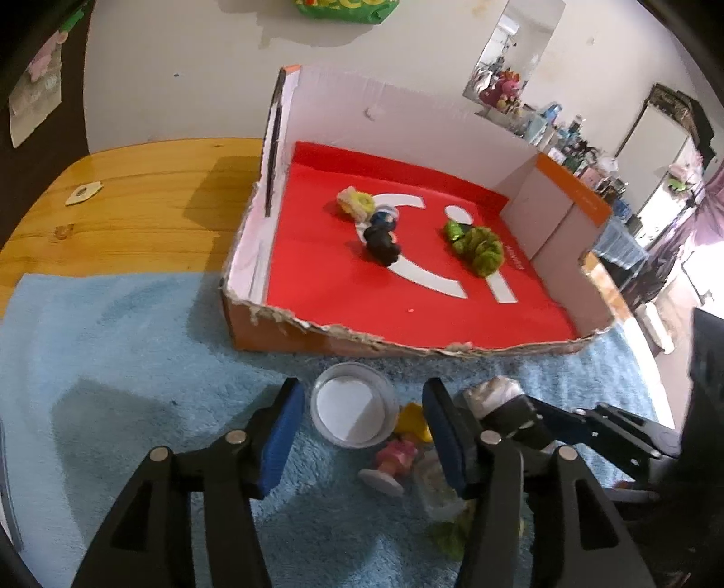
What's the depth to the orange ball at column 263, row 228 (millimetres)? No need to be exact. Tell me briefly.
No orange ball in view, so I can't say.
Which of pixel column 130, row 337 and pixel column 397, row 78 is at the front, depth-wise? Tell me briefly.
Pixel column 130, row 337, it seems.
